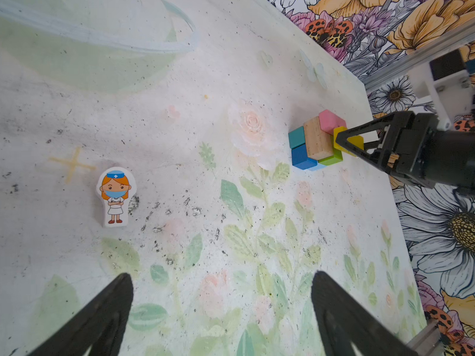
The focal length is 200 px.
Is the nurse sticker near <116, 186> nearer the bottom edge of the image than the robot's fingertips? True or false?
false
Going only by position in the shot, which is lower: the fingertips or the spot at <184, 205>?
the fingertips
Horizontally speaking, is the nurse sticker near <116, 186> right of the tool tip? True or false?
false
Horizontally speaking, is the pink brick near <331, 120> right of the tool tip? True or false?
true
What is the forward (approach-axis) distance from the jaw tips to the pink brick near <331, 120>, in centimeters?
25.8 centimeters
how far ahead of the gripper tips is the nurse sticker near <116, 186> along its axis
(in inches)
3.7 inches
